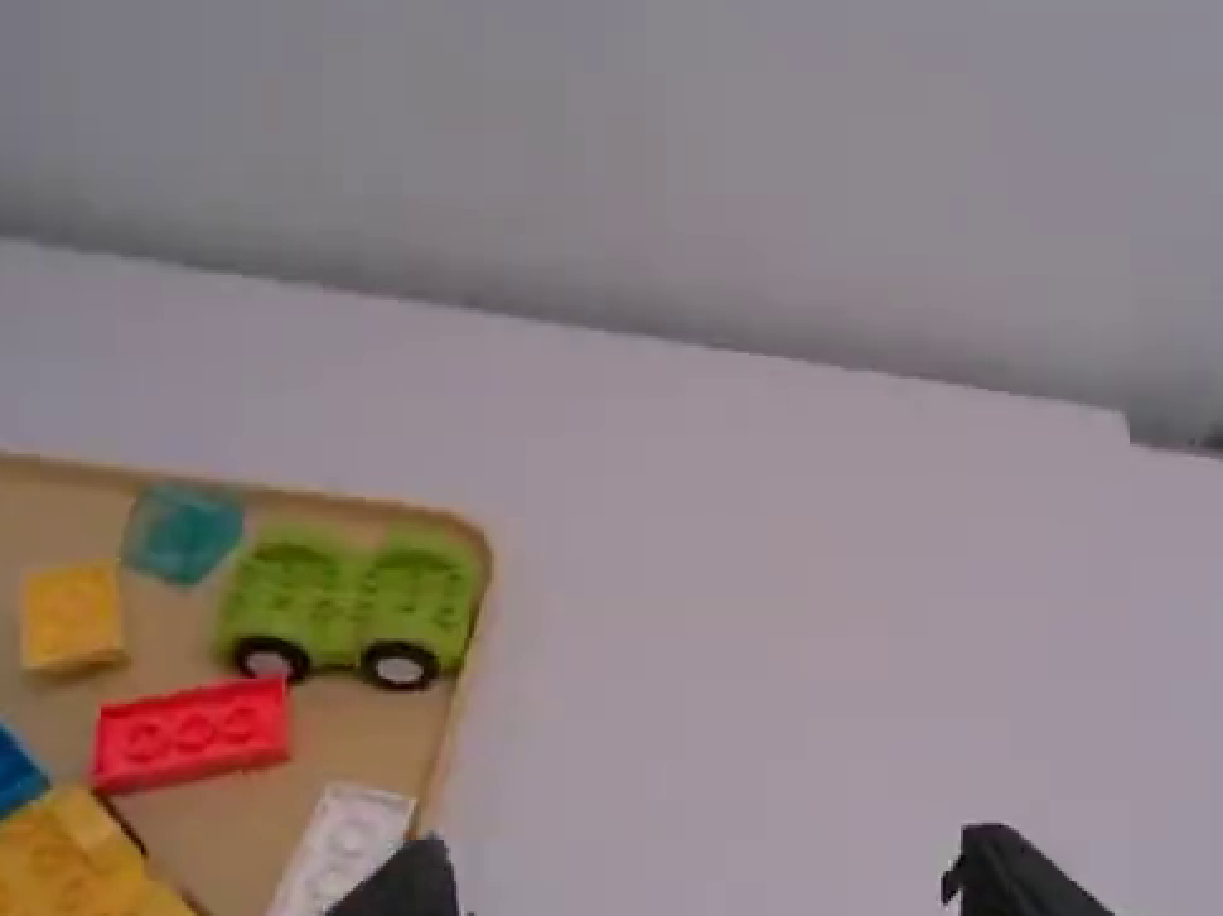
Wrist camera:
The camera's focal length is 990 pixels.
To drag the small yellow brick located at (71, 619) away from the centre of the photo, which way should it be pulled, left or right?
Left
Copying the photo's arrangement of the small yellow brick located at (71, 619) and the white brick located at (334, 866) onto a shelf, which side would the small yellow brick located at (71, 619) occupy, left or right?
Left
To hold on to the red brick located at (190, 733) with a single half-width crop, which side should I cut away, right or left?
Right
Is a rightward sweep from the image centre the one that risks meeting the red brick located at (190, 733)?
No
